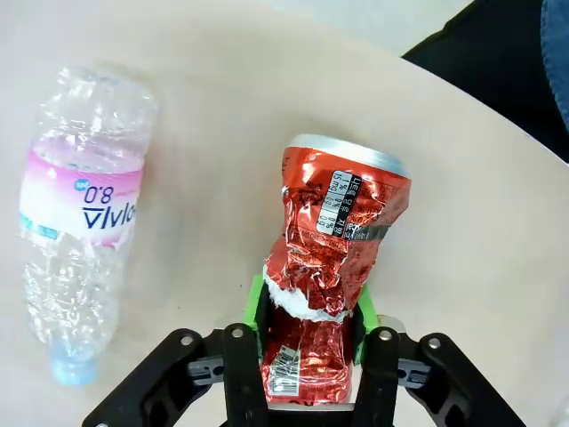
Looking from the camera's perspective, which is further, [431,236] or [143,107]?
[431,236]

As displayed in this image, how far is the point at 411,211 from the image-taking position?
0.159m

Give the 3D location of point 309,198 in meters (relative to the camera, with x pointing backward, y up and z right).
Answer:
(-0.112, 0.007, 0.009)

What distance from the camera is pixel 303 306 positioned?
0.397 ft

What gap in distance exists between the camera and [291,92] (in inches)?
5.61

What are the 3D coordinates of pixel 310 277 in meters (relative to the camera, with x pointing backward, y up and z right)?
(-0.118, -0.022, 0.010)

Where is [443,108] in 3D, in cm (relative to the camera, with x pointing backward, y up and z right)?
(-14.4, 5.6, 8.1)

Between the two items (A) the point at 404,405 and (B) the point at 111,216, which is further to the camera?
(A) the point at 404,405

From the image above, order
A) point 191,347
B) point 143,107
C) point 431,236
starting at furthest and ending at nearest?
1. point 431,236
2. point 143,107
3. point 191,347

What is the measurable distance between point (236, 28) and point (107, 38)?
0.070m

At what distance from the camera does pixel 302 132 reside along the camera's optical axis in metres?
0.148

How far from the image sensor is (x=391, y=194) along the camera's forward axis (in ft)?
0.359

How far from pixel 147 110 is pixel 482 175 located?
172 millimetres

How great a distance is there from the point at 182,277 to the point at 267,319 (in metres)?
0.064

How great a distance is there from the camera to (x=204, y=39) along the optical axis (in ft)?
0.443

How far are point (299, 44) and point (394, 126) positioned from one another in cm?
6.0

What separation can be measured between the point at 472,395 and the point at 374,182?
77 mm

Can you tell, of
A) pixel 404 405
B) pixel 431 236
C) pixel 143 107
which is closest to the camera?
pixel 143 107

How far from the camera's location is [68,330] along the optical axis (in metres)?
0.133

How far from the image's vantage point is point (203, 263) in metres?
0.166

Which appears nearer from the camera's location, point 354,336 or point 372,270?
point 354,336

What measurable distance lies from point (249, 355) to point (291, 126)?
0.333ft

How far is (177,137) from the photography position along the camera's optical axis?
0.486 feet
